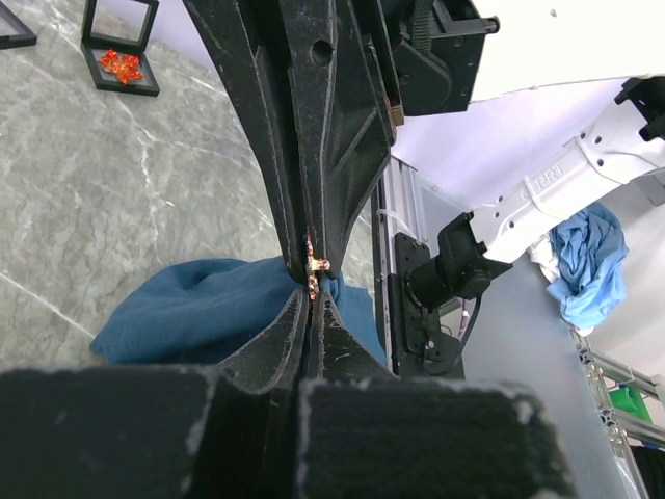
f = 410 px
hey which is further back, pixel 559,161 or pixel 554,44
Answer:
Between pixel 559,161 and pixel 554,44, the object deeper in the scene is pixel 559,161.
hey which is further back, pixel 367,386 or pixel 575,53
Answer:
Between pixel 367,386 and pixel 575,53, the object deeper in the scene is pixel 575,53.
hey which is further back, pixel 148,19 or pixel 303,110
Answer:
Between pixel 148,19 and pixel 303,110, the object deeper in the scene is pixel 148,19.
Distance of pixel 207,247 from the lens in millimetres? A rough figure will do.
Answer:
Pixel 207,247 appears at a camera distance of 427 mm.
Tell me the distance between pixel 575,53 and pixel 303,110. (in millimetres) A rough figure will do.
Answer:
The distance of pixel 575,53 from pixel 303,110 is about 220 mm.
